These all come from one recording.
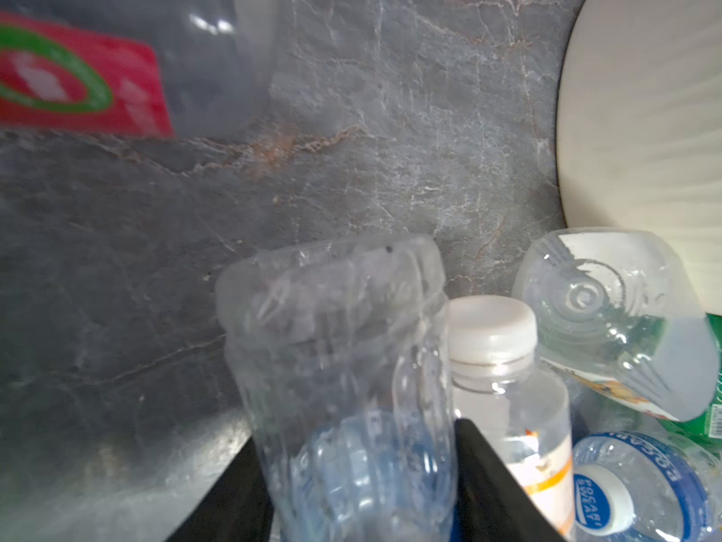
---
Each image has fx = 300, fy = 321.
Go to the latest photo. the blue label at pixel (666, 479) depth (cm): 18
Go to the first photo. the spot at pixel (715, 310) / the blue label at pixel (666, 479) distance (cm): 10
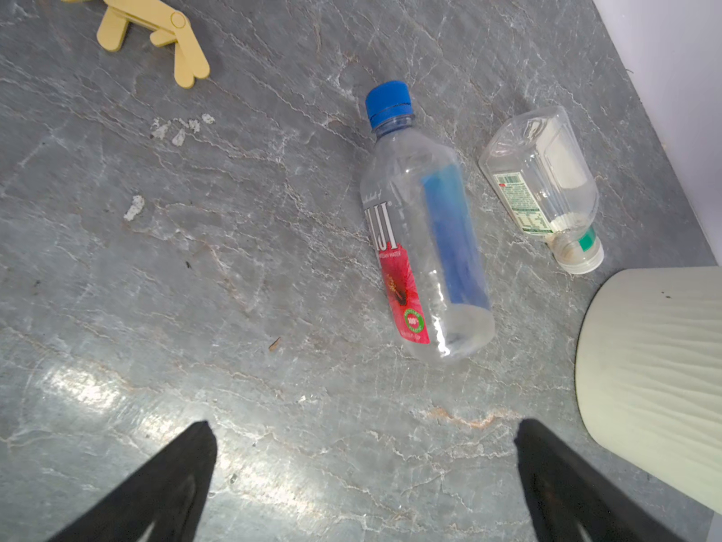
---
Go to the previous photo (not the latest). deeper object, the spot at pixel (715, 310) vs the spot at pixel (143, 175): spot at pixel (715, 310)
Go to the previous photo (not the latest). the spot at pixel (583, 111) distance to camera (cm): 17
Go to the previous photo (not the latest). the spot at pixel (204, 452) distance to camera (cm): 11
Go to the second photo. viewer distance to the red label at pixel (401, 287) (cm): 21
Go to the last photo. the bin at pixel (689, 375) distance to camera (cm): 27
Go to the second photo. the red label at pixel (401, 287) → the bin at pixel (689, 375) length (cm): 28
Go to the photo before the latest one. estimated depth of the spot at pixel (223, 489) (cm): 7
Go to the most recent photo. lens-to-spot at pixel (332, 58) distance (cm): 23
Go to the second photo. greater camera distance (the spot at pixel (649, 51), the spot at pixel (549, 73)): spot at pixel (649, 51)
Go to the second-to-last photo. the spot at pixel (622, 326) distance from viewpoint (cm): 12
